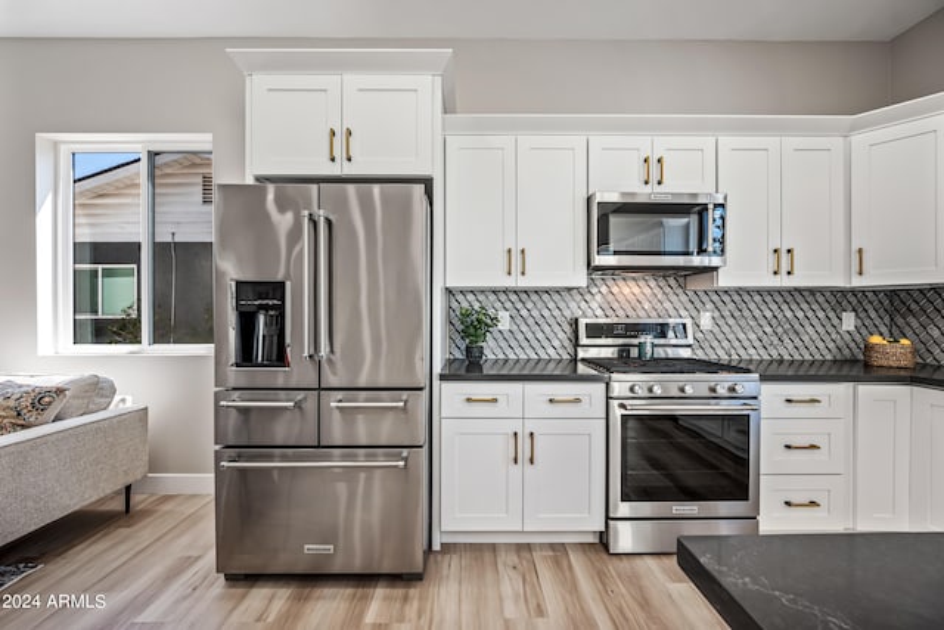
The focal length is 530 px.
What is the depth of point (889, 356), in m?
2.973
